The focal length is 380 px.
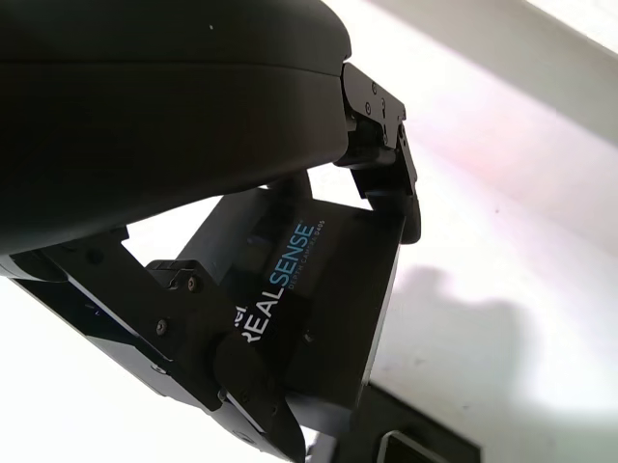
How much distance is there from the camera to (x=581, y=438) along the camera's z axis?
0.33 m

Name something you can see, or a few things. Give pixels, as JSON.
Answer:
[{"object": "lid", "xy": [320, 310]}]

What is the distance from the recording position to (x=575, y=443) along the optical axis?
1.060 feet
